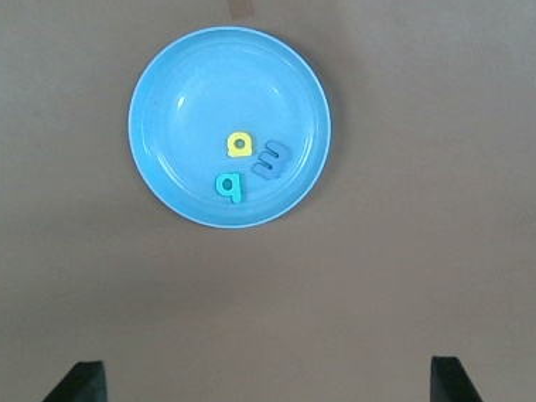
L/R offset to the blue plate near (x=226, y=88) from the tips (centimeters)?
left 6.9
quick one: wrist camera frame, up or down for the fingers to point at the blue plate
up
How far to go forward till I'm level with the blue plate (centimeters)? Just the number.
39.5
